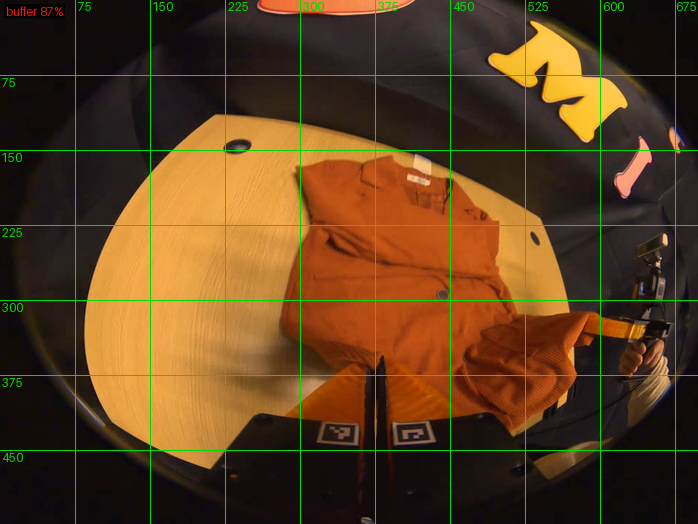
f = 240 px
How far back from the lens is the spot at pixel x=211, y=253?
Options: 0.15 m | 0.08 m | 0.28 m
0.28 m
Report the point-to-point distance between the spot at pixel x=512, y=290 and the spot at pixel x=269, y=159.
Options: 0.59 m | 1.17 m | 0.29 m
0.59 m
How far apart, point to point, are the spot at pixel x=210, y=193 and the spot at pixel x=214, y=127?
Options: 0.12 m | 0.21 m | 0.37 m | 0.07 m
0.21 m
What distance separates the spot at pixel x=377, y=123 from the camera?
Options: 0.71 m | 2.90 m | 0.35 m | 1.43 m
0.35 m
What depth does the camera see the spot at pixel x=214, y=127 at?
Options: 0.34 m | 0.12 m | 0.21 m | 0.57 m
0.34 m
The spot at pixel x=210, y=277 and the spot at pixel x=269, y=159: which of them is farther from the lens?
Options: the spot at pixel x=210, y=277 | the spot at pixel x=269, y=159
the spot at pixel x=269, y=159
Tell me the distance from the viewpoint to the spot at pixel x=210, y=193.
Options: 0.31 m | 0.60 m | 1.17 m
0.31 m
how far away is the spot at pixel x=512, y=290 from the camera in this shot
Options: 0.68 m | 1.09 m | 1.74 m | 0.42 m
0.42 m
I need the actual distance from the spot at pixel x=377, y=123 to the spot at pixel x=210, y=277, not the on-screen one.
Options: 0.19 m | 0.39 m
0.39 m
